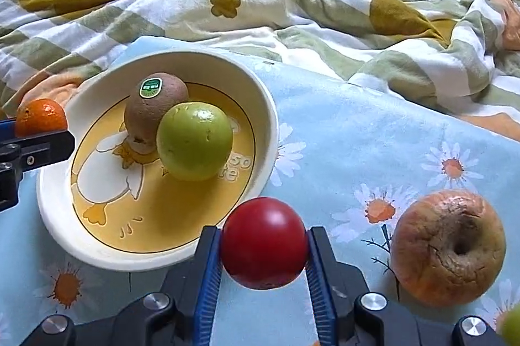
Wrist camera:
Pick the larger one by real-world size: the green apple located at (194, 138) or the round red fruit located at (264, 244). the green apple
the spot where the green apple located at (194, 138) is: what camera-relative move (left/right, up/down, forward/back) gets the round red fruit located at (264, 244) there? 4.4 centimeters left, 3.8 centimeters up, 11.1 centimeters forward
